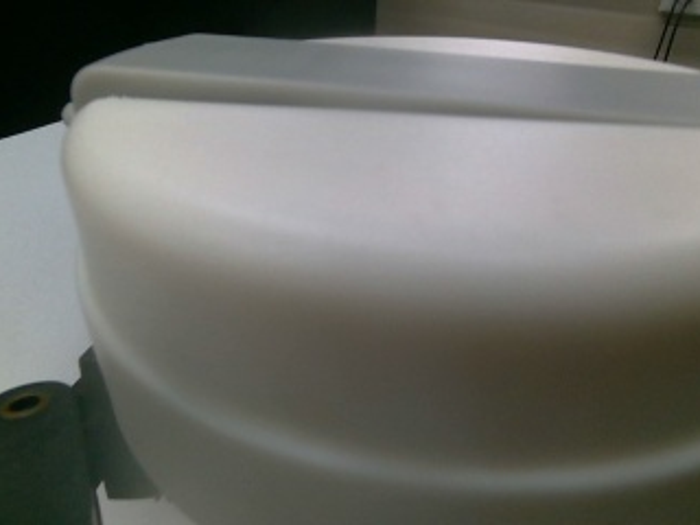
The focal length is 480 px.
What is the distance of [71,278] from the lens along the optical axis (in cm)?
24.0

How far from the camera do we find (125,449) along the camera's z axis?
7.2 centimetres

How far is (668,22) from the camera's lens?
3.445 feet

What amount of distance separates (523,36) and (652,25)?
11.12 inches

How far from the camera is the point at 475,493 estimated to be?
0.191 feet

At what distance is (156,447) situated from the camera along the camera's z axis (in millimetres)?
70

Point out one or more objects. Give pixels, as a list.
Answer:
- wide white lid (438, 285)

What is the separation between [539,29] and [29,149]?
1194 millimetres

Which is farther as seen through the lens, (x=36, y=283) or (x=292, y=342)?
(x=36, y=283)

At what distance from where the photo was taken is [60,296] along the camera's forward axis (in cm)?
23.0

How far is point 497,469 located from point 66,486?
0.050m

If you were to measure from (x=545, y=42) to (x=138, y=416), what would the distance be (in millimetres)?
1357

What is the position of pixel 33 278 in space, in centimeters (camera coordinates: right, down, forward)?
(-16.0, 0.8, 24.0)

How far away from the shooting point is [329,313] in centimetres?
5.4

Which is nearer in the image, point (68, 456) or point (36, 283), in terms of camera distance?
point (68, 456)

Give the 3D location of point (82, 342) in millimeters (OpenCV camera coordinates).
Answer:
(-116, 35, 206)

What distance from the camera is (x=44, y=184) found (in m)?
0.317
